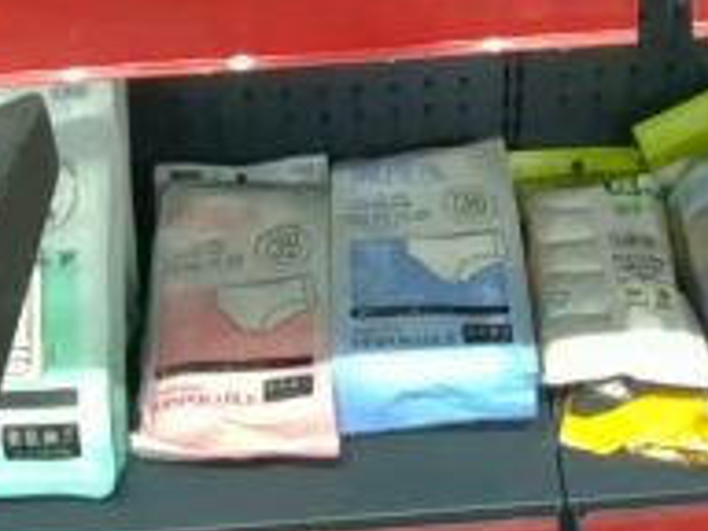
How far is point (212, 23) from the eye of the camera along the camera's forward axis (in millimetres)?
363

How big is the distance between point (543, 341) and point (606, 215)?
10.7cm

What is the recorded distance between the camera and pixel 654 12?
0.364 m

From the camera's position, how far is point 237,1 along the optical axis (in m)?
0.359

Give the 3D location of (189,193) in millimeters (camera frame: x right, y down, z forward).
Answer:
(-105, -47, 785)

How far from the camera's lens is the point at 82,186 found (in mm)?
697

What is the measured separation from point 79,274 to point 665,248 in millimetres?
356

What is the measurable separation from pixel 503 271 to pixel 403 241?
64mm

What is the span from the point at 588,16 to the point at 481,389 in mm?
370

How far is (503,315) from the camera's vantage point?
715mm

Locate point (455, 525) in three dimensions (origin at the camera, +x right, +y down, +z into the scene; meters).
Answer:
(0.057, 0.144, 0.689)

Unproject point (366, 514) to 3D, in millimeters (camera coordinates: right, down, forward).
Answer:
(8, 138, 694)

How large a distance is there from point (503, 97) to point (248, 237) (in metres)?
0.191

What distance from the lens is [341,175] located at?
0.786m

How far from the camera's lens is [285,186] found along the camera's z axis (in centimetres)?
79.1

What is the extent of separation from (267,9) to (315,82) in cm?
42.7

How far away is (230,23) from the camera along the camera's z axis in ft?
1.190

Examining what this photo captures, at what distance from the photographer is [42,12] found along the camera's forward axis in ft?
1.188
